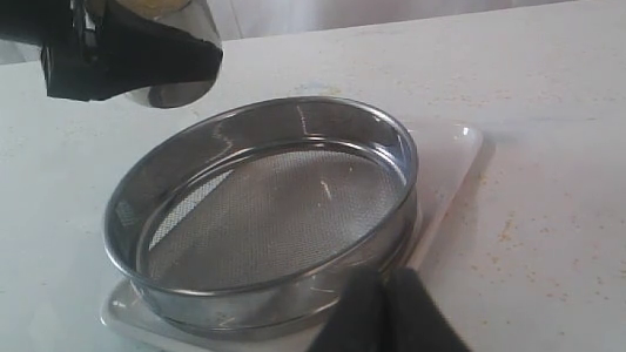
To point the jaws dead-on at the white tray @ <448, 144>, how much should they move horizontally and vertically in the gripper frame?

Move the gripper 62 millimeters right and 79 millimeters down.

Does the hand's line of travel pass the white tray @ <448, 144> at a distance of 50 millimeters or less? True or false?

False

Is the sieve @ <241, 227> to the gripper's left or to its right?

That's left.

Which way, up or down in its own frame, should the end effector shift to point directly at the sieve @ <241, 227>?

For pointing at the sieve @ <241, 227>, the required vertical shift in gripper coordinates is down.

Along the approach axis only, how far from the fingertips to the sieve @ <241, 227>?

280 millimeters in the pointing direction.

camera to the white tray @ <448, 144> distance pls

Close to 468 millimeters.

